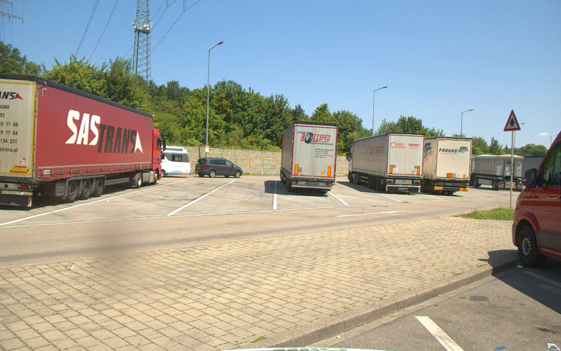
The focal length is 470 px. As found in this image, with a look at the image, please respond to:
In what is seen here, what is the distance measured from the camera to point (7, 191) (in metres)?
14.8

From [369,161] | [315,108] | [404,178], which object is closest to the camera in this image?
[404,178]

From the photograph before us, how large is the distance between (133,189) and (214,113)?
29.5 m

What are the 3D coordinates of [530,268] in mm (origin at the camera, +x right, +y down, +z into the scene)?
(4132, 1536, 7940)

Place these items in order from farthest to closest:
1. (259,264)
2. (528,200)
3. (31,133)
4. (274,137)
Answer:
(274,137) → (31,133) → (528,200) → (259,264)

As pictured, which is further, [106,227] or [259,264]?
[106,227]

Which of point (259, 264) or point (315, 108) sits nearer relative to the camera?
point (259, 264)

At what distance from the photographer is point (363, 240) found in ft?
31.4

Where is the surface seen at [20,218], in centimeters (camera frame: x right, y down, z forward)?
(-753, 124, 1342)

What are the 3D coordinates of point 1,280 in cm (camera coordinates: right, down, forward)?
(-338, 123, 563)

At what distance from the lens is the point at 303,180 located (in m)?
28.0

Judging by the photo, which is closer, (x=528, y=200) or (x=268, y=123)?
(x=528, y=200)

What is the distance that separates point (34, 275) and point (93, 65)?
139ft

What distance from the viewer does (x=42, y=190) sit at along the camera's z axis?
17550 millimetres

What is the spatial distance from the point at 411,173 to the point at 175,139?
85.3ft

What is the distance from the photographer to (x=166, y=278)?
6022 millimetres

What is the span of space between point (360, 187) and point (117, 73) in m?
24.9

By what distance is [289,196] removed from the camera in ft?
84.1

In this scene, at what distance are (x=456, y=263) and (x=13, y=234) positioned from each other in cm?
933

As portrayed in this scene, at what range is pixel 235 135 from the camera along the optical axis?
54994 mm

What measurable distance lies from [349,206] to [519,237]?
12881 millimetres

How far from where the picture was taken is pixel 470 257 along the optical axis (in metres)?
8.23

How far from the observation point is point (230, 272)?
6584 millimetres
